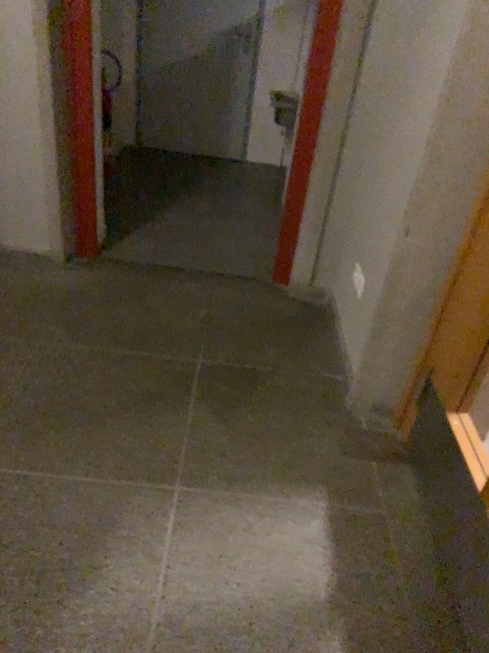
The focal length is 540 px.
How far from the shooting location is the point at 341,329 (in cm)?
249

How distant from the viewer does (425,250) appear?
1716 millimetres

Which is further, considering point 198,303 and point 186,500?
point 198,303

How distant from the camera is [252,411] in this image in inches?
81.1

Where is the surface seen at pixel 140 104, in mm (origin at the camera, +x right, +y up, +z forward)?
(-897, 1860, 4676)

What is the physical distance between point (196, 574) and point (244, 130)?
13.3ft

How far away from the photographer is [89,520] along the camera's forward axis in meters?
1.57

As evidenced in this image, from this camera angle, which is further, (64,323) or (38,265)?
(38,265)

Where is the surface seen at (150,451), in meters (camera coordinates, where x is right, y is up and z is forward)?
(-0.32, -0.45, 1.82)

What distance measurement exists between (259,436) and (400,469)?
0.51 m

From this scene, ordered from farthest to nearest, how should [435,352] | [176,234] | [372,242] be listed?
[176,234] → [372,242] → [435,352]

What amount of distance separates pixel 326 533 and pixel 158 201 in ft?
8.94

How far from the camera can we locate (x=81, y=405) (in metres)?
1.97

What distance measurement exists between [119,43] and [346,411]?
3.38 metres

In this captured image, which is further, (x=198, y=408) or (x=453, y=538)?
(x=198, y=408)

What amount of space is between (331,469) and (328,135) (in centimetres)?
148

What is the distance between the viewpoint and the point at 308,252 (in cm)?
277

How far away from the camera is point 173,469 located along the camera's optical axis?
5.81ft

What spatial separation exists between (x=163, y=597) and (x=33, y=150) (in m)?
2.04

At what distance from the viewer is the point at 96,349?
2.27 m

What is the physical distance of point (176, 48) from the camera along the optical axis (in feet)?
14.5

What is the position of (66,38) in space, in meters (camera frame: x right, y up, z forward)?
(-0.77, 1.22, 2.35)

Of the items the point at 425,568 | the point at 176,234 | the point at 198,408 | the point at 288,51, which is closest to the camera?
the point at 425,568
